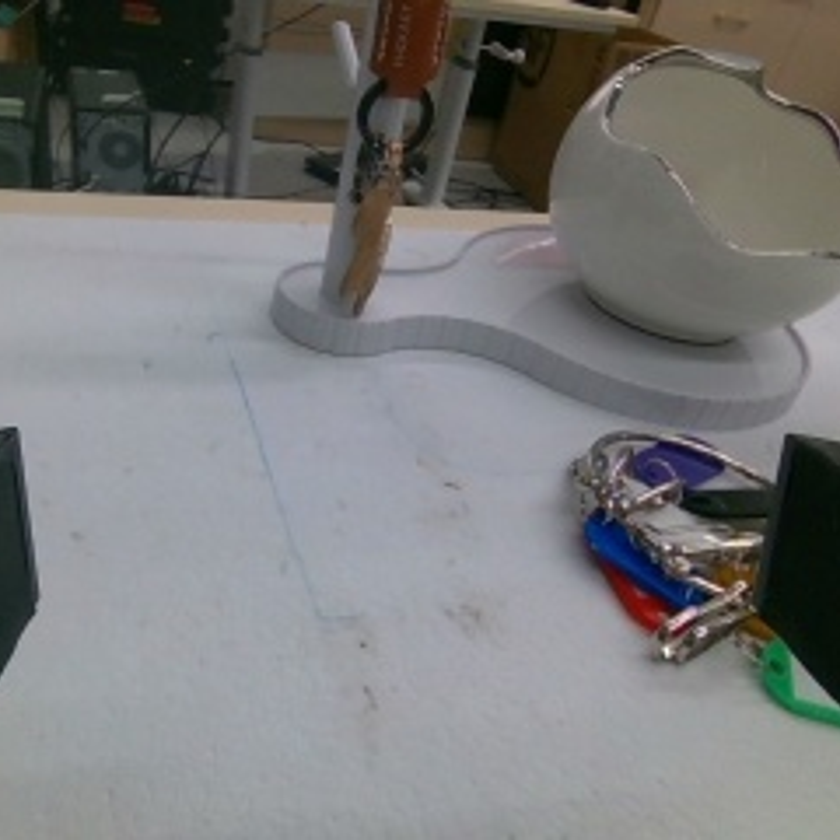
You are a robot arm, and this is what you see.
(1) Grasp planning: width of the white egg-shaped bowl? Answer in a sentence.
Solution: The white egg-shaped bowl is approximately 0.125 m in width.
